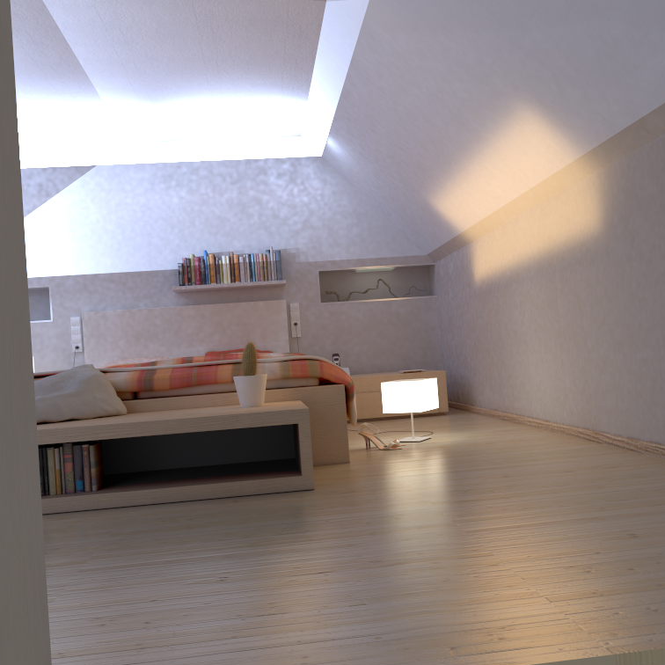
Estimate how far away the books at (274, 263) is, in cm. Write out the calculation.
Edges: (272, 246), (274, 280)
Actual size ≈ 28.4 cm
Apparent size = √((274 − 272)² + (280 − 246)²) = 34 px
Focal length ≈ 780 px
Distance = focal length × actual size ÷ apparent size = 780 × 28.4 ÷ 34 = 651.5 cm
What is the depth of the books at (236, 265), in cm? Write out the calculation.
Edges: (233, 252), (234, 282)
Actual size ≈ 24.7 cm
Apparent size = √((234 − 233)² + (282 − 252)²) = 30 px
Distance = focal length × actual size ÷ apparent size = 780 × 24.7 ÷ 30 = 642.2 cm
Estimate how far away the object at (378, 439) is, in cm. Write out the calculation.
Edges: (359, 424), (395, 449)
Actual size ≈ 22.7 cm
Apparent size = √((395 − 359)² + (449 − 424)²) = 44 px
Distance = focal length × actual size ÷ apparent size = 780 × 22.7 ÷ 44 = 402.4 cm
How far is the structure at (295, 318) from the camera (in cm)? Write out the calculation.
Edges: (294, 302), (296, 338)
Actual size ≈ 29.9 cm
Apparent size = √((296 − 294)² + (338 − 302)²) = 36 px
Distance = focal length × actual size ÷ apparent size = 780 × 29.9 ÷ 36 = 647.8 cm
